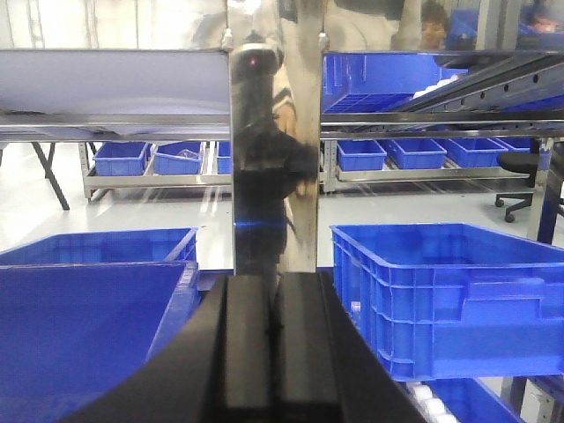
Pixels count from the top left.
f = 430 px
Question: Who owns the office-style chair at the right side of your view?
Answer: I can't tell who owns the chair from the photo.

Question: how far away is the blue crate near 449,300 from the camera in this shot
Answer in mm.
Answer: Approximately 566 mm

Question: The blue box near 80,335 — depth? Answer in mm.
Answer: Approximately 514 mm

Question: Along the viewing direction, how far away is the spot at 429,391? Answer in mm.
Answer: Approximately 602 mm

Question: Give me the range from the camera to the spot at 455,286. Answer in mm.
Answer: Approximately 560 mm

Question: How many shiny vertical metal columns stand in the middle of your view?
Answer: There is one shiny metal column in the middle of the view.

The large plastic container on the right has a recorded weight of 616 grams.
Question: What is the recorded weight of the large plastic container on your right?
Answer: Its recorded weight is 616 grams.

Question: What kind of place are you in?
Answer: You are in an indoor work area with metal racks and a pale floor.

